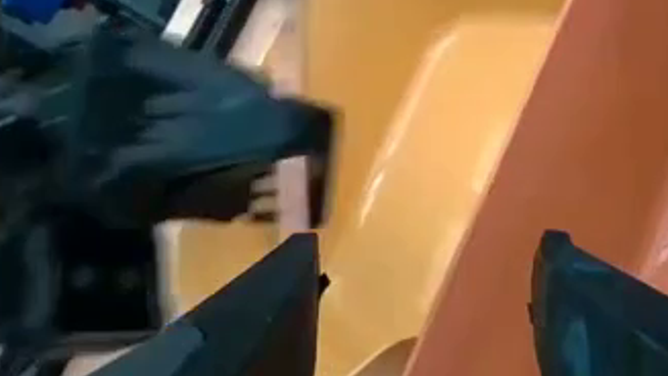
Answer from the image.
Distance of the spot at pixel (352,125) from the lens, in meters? ~0.466 m.
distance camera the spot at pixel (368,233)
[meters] ~0.470 m.
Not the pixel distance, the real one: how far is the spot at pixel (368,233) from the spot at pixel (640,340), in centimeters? ~40.0 cm.
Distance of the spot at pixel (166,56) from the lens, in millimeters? ~211 mm.
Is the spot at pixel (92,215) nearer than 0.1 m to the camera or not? No.
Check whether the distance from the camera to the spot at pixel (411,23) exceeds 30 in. No.
